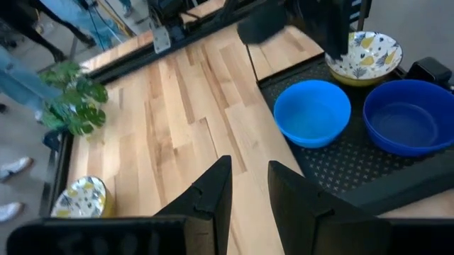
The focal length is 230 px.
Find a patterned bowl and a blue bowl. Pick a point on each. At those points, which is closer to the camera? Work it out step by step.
Patterned bowl: pixel (363, 66), depth: about 43.5 cm
Blue bowl: pixel (408, 105), depth: about 37.1 cm
Depths: 37.1 < 43.5
Answer: blue bowl
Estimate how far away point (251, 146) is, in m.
0.436
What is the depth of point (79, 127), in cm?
54.1
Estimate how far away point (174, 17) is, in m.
0.623
